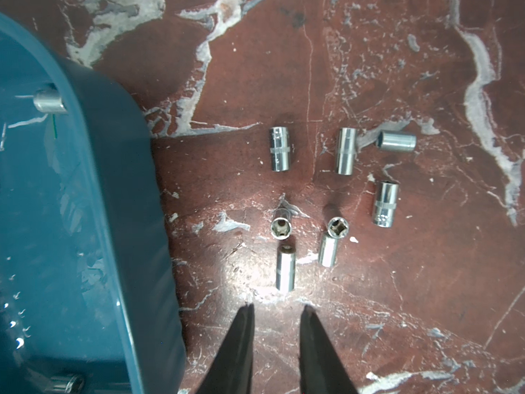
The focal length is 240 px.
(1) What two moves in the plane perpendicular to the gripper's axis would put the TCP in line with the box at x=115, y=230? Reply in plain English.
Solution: That's 0.069 m to the left and 0.024 m up.
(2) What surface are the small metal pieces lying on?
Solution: Reddish-brown marbled stone with white veins
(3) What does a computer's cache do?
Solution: It keeps frequently used data close at hand so it can be reached faster.
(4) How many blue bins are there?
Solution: There is one blue bin.
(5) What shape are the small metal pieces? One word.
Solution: Cylindrical
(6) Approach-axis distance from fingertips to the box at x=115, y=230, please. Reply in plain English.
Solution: 0.020 m from the fingertips.
